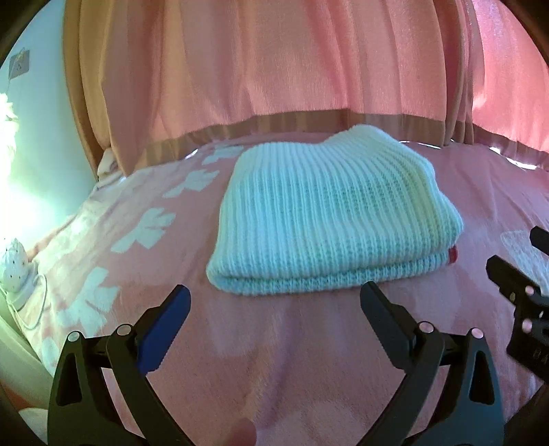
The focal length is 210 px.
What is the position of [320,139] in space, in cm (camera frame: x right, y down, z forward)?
(11.5, -20.8, 48.5)

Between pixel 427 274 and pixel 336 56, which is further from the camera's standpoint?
pixel 336 56

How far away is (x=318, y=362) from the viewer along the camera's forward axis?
0.126 metres

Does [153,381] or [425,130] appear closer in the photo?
[153,381]

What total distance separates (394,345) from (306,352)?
0.086 m

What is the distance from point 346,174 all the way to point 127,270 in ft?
0.925

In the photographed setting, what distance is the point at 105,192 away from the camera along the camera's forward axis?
46.1 cm

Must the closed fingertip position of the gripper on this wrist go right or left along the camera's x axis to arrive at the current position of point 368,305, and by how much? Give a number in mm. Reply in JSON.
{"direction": "right", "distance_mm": 49}

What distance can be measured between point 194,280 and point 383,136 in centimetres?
27.7

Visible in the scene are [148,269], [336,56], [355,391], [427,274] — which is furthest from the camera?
[336,56]

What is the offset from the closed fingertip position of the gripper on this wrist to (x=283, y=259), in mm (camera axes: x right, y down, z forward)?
(7, -9, 23)

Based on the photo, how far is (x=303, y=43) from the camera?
0.347 m

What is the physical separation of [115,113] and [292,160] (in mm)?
485

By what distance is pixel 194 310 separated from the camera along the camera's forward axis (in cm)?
17.4

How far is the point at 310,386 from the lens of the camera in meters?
0.112

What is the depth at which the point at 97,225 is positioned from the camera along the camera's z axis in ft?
1.075

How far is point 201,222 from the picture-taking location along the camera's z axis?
0.285 m

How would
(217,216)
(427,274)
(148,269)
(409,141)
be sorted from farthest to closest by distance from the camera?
(409,141), (217,216), (148,269), (427,274)

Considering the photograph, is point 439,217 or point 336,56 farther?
point 336,56

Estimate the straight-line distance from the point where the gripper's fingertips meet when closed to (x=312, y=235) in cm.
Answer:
5.0

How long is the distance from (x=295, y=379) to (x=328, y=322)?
53 millimetres

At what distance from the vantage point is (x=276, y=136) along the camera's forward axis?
0.520 metres

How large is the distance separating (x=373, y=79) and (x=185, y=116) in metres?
0.454

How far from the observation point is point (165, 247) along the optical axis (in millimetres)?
250

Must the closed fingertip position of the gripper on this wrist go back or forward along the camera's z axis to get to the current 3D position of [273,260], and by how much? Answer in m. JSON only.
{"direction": "forward", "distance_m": 0.023}

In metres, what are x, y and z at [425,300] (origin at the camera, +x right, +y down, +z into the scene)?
(0.136, 0.069, 0.145)

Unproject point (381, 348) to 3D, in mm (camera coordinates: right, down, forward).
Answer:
(80, 94, 124)
